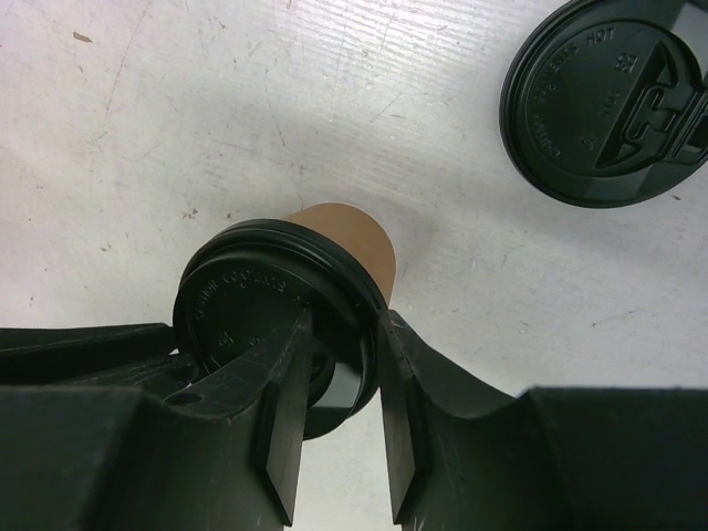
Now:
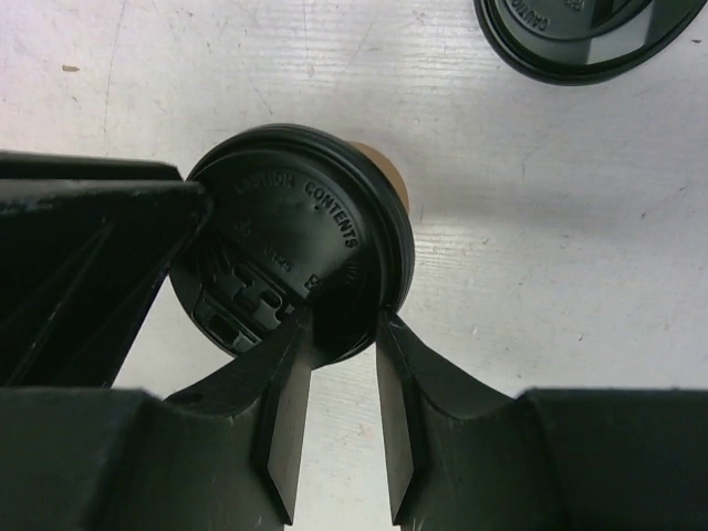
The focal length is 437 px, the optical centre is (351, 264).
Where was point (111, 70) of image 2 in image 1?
[126, 53]
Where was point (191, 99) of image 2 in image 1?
[206, 106]
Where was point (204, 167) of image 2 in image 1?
moved
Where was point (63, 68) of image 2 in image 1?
[74, 34]
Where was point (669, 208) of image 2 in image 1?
[616, 324]
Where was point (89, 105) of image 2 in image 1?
[95, 79]
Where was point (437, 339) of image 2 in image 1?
hidden
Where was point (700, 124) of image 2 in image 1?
[660, 265]
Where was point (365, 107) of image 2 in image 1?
[376, 166]
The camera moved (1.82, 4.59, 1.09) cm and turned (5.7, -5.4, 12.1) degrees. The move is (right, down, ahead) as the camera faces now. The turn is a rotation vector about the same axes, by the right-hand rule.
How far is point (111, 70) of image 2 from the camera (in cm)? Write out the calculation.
In image 1: (126, 53)
Lens distortion: small
With the camera's turn undone = (126, 53) rotated by (-5.7, 5.4, -12.1) degrees = (151, 155)
Shift in y = 155 − 70 = 85 px
Pixels from centre = 155 − 264 = -109 px
Depth = (focal length × move down − pixels from centre × move ahead) ÷ shift = (437 × 4.59 − (-109) × 1.09) ÷ 85 = (2005.83 − (-118.81)) ÷ 85 = 2124.64 ÷ 85 = 25.0 cm
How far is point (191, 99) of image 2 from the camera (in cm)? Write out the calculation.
In image 1: (206, 106)
Lens distortion: small
With the camera's turn undone = (206, 106) rotated by (-5.7, 5.4, -12.1) degrees = (230, 185)
Shift in y = 185 − 99 = 86 px
Pixels from centre = 185 − 264 = -79 px
Depth = (focal length × move down − pixels from centre × move ahead) ÷ shift = (437 × 4.59 − (-79) × 1.09) ÷ 86 = (2005.83 − (-86.11)) ÷ 86 = 2091.94 ÷ 86 = 24.3 cm
